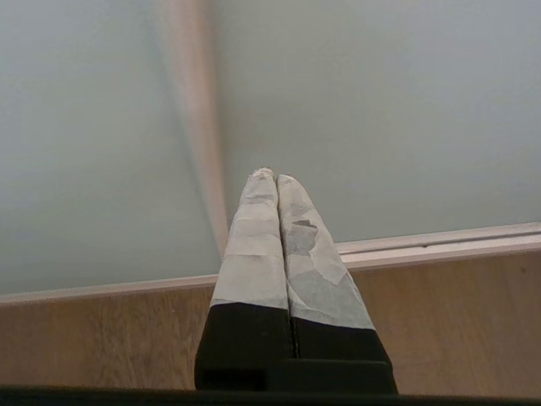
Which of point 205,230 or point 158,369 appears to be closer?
point 205,230

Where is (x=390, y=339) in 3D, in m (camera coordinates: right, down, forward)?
(0.290, 0.332, 0.898)

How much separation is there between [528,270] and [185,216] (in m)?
0.981

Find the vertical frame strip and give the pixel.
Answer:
(199,124)

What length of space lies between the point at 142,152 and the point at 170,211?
0.141 metres

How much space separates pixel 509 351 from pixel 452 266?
0.770ft

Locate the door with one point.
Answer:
(35, 141)

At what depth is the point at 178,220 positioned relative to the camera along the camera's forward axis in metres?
0.489

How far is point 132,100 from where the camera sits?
0.268m

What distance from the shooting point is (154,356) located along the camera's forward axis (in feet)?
2.655

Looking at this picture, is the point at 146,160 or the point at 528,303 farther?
the point at 528,303

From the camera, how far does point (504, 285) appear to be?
994mm

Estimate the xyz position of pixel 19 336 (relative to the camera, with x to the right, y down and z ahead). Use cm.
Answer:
(-58.9, 31.4, 78.4)

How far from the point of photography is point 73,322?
81.1 centimetres

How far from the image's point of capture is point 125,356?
801 mm

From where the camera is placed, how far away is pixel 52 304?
818 millimetres

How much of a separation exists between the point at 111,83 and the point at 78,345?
76.7 centimetres

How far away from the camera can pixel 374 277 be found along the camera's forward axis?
0.947 metres

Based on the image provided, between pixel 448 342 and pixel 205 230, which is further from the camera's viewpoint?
pixel 448 342
